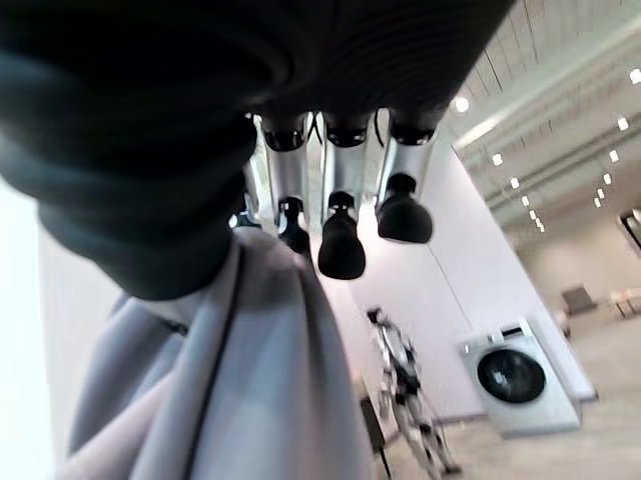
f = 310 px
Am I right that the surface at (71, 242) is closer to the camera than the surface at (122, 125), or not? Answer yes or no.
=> no
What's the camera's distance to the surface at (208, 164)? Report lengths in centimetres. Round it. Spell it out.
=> ten centimetres
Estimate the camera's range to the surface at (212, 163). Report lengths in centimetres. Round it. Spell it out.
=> eleven centimetres
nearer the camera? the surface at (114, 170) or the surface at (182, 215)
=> the surface at (114, 170)
